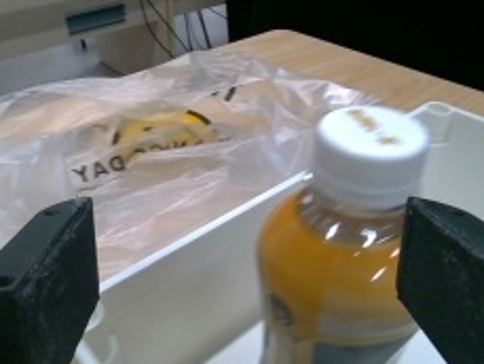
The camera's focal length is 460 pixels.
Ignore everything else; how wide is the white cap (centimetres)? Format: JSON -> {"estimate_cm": 2.8}
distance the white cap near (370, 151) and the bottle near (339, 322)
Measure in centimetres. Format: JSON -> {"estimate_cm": 5.0}
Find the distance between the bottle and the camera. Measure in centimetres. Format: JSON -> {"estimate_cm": 13.3}
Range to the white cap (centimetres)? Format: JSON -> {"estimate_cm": 12.0}
